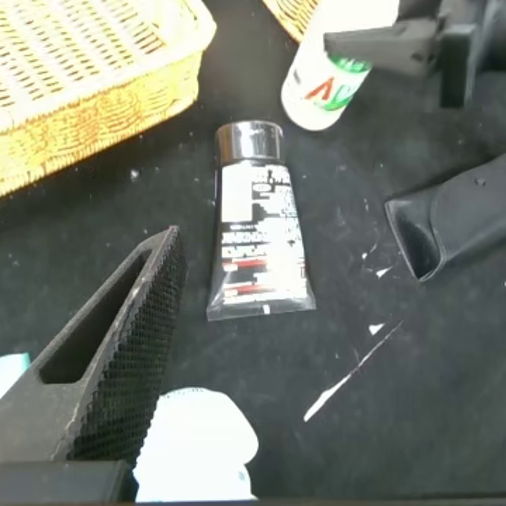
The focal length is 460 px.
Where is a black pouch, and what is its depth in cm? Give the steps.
Location: (457, 217)
Edge pixels: (460, 174), (495, 244)
Apparent size = sqrt((495 - 460)^2 + (244 - 174)^2) = 78 px
True size: about 6.5 cm
Depth = focal length * true size / apparent size = 460 * 6.5 / 78 = 38.3 cm
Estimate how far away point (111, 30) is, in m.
0.338
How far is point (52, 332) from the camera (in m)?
0.259
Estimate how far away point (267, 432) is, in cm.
28.2
